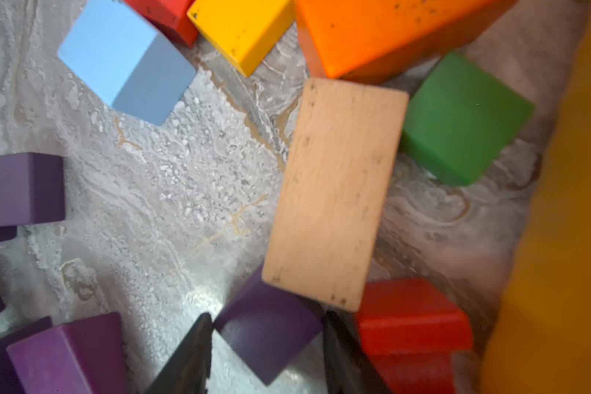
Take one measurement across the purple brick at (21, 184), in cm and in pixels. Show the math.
Actual size ≈ 2.9 cm
Edge pixels: (21, 153), (23, 224)
Size in the image = √((23 − 21)² + (224 − 153)²) = 71 px
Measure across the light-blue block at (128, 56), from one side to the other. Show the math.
Actual size ≈ 3.0 cm
Edge pixels: (97, 95), (153, 26)
Size in the image = √((153 − 97)² + (95 − 26)²) = 89 px
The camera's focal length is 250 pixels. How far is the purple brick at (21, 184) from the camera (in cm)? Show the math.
Depth = focal length × actual size ÷ size in the image = 250 × 2.9 ÷ 71 = 10.2 cm
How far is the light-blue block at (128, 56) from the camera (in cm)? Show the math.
Depth = focal length × actual size ÷ size in the image = 250 × 3.0 ÷ 89 = 8.4 cm
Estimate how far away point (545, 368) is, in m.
0.060
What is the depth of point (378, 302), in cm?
7.9
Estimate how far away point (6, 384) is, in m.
0.102
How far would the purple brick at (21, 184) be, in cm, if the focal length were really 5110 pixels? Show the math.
Depth = focal length × actual size ÷ size in the image = 5110 × 2.9 ÷ 71 = 208.7 cm
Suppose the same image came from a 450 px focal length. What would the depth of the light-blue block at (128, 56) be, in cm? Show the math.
Depth = focal length × actual size ÷ size in the image = 450 × 3.0 ÷ 89 = 15.2 cm
